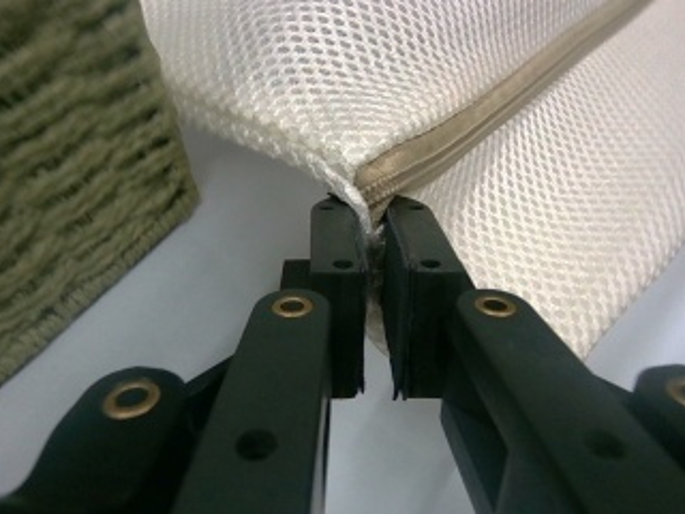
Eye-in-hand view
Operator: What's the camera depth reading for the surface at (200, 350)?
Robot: 0.142 meters
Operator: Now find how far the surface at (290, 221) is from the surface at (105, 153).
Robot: 0.066 meters
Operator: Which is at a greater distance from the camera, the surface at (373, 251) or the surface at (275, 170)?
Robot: The surface at (275, 170)
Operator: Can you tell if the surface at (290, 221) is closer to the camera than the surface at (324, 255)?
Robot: No
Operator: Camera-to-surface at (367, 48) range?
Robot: 0.115 meters
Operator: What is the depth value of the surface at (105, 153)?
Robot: 0.124 meters
